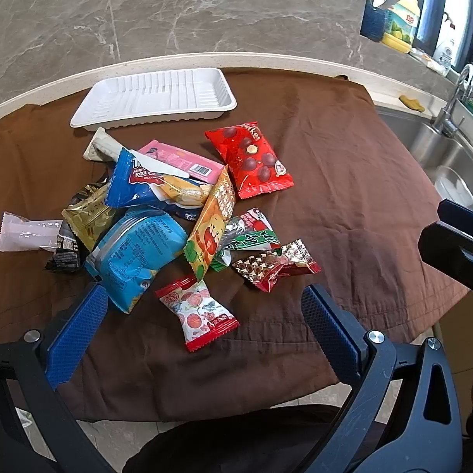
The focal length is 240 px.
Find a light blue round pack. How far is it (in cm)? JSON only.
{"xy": [134, 250], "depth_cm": 23.9}
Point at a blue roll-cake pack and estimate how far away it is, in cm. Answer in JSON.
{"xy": [138, 181], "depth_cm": 24.8}
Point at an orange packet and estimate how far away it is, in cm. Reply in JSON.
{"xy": [211, 227], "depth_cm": 24.9}
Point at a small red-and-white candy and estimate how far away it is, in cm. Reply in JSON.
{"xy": [198, 312], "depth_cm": 22.0}
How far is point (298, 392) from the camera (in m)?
0.18
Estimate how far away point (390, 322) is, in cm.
21.6
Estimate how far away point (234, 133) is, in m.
0.34
